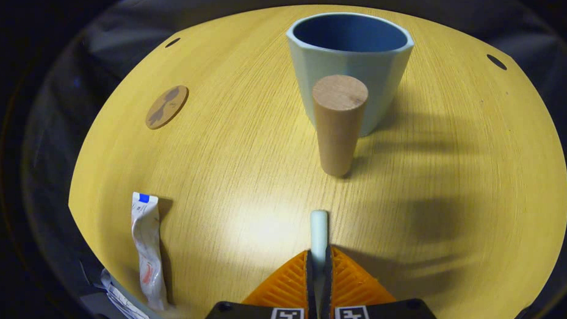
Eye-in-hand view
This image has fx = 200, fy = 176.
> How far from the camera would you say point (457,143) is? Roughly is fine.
Approx. 14 centimetres
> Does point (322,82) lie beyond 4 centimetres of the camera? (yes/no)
Yes
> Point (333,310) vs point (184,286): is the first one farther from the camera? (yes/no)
No
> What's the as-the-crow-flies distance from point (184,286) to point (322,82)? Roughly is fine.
Approx. 24 centimetres
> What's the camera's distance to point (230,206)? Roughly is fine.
Approx. 17 centimetres
